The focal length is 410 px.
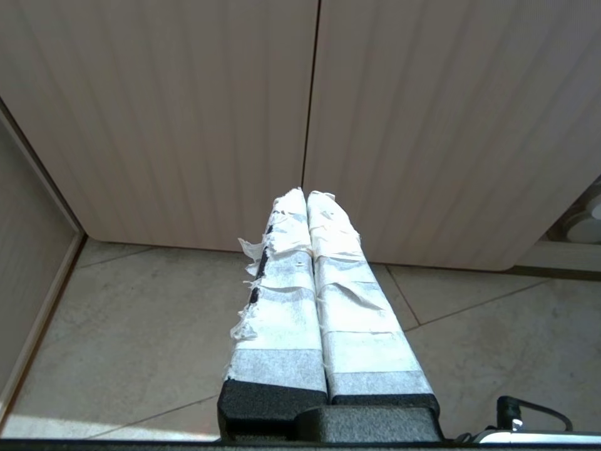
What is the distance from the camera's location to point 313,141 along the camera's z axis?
579mm

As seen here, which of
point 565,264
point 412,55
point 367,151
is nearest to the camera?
point 412,55

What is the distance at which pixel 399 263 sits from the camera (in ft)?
2.754

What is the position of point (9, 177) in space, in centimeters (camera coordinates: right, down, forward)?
(-47.8, -7.9, 62.9)

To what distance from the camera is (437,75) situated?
48.6cm

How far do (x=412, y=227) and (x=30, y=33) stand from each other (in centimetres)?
62.7

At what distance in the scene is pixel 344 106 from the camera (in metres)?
0.526

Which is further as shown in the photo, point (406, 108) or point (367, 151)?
point (367, 151)

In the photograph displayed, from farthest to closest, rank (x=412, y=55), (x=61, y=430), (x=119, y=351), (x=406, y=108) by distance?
(x=119, y=351)
(x=61, y=430)
(x=406, y=108)
(x=412, y=55)

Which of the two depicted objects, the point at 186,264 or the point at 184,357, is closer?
the point at 184,357

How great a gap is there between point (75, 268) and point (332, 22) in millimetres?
737

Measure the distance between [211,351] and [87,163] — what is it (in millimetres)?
400

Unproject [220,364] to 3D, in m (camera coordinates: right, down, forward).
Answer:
(-0.148, 0.258, 0.737)

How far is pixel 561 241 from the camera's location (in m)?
0.821

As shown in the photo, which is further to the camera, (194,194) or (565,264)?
(565,264)

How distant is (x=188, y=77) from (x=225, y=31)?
83mm

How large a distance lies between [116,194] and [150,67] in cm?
29.3

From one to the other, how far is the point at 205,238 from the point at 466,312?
21.40 inches

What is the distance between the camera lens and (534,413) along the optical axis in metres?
0.714

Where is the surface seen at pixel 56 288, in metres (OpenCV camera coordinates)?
(-0.496, 0.128, 0.787)

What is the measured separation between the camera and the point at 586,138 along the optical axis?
1.799 feet

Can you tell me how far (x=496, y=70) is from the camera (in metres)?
0.477

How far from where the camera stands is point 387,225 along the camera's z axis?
0.730 m
